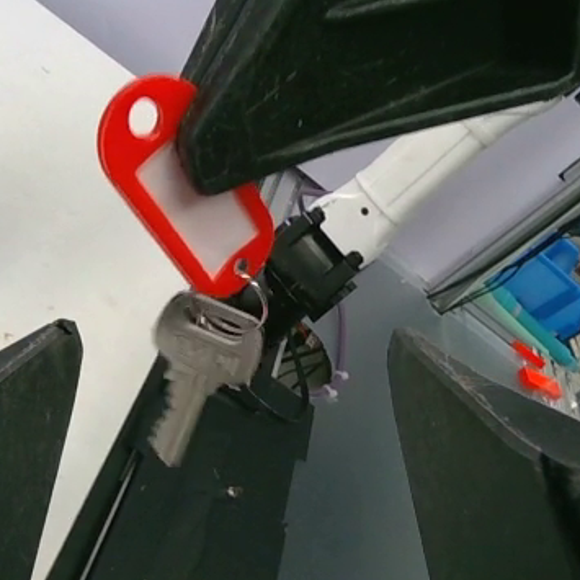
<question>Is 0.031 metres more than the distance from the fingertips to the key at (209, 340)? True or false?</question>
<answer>true</answer>
